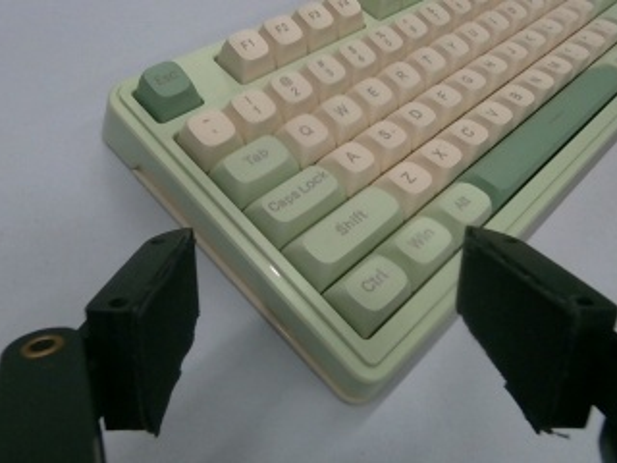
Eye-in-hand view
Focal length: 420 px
- Is the point at <120, 35> farther from the camera than the keyboard near <378, 145>, or is it the other way around? Reply in plain English.
- The point at <120, 35> is more distant.
- Is the point at <151, 197> farther from the camera than the point at <562, 379>, or is it the other way around? Reply in plain English.
- The point at <151, 197> is more distant.
- Is the point at <122, 261> farther from the camera than the point at <548, 421>, or is it the other way around? Reply in plain English.
- The point at <122, 261> is more distant.
- Is the point at <301, 236> farther from the camera than the point at <565, 307>, or is it the other way around? Reply in plain English.
- The point at <301, 236> is more distant.
- What's the as-the-crow-flies distance from the point at <548, 421> to the keyboard near <378, 145>? Reply in plain English.
- About 105 mm apart.
- For the log: distance between the point at <565, 307> and the point at <151, 197>? Reply in plain English.
- roughly 144 mm
- How far is it from the point at <301, 236> over to the point at <120, 35>? Reply in plain English.
- Roughly 172 mm.
